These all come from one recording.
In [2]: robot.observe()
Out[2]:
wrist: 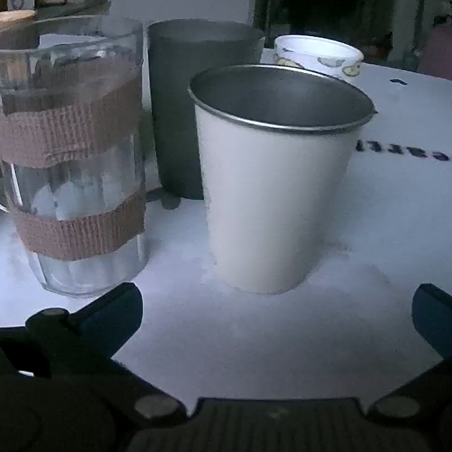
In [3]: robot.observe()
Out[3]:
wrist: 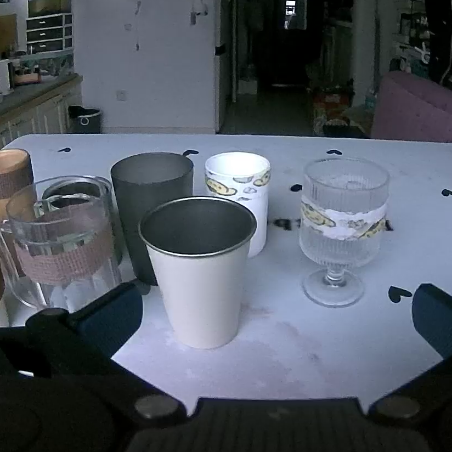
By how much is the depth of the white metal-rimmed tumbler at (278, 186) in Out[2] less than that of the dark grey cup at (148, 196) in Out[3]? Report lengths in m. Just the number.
0.152
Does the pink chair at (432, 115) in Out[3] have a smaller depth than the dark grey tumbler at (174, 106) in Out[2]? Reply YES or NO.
NO
